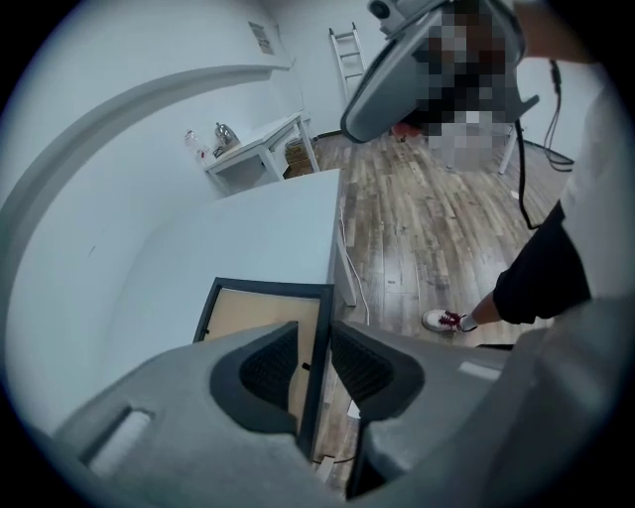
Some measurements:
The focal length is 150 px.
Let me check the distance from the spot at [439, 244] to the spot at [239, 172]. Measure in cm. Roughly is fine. Roughly 170 cm.
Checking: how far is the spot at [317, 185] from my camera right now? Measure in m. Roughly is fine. Somewhere near 0.25 m.
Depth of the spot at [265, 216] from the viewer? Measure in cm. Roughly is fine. 24 cm from the camera.
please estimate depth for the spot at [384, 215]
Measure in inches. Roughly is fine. 43 in from the camera.
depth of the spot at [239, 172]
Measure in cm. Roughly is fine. 119 cm or so.
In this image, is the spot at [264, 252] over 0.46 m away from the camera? No.
